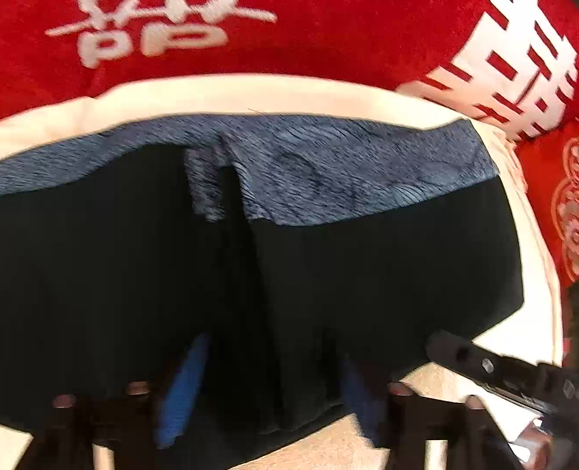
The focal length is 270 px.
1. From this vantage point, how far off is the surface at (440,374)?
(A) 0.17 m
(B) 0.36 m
(A) 0.17 m
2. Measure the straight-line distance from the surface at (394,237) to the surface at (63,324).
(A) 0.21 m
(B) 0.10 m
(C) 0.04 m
(A) 0.21 m
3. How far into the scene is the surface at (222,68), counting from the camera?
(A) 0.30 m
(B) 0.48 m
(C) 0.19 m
(C) 0.19 m
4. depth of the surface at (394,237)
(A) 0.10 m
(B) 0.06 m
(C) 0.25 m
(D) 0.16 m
(D) 0.16 m
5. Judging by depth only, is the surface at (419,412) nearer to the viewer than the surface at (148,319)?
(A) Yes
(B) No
(A) Yes
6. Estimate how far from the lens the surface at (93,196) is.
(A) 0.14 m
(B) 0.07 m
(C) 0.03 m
(A) 0.14 m
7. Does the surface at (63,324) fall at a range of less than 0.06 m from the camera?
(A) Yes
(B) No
(B) No
